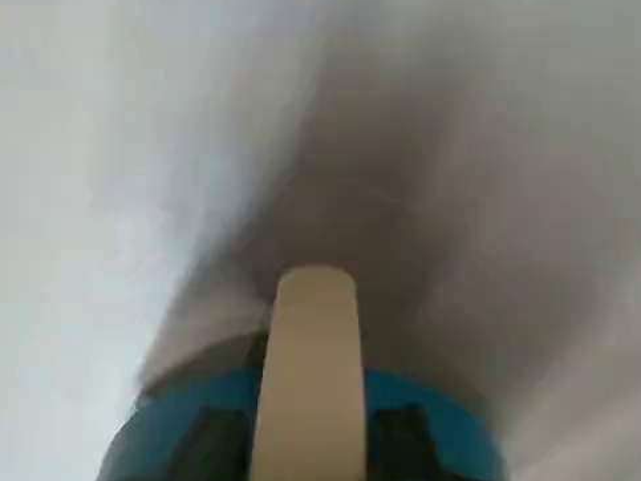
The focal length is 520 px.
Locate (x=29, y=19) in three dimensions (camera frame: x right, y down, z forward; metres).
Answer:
(-0.098, -0.075, 0.180)

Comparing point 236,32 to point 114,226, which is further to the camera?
point 114,226

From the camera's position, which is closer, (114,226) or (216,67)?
(216,67)

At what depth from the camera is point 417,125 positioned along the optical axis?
0.196m

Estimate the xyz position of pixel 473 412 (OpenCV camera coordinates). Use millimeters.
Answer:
(87, 98, 285)

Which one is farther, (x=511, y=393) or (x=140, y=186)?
(x=511, y=393)

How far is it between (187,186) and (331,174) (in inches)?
2.30

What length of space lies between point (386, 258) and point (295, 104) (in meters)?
0.079

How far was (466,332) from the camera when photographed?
252 millimetres

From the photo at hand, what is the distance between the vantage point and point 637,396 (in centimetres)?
27.6

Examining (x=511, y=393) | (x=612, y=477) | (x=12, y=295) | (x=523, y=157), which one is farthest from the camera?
(x=612, y=477)

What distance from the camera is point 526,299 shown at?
0.787 feet

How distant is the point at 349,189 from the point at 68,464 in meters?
0.255

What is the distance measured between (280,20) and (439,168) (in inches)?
3.19

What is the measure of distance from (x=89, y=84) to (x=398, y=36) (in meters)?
0.112

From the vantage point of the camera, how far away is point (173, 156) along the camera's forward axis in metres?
0.205

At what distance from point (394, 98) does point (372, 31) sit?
2.5cm

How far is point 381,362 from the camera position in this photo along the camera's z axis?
0.868 ft

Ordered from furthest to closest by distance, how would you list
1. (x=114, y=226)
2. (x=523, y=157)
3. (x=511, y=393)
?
(x=511, y=393)
(x=114, y=226)
(x=523, y=157)

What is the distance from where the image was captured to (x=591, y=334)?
9.89 inches

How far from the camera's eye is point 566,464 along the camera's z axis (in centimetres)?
31.1

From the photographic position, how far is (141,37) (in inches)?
7.18

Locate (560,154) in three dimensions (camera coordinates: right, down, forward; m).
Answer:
(0.095, -0.034, 0.201)
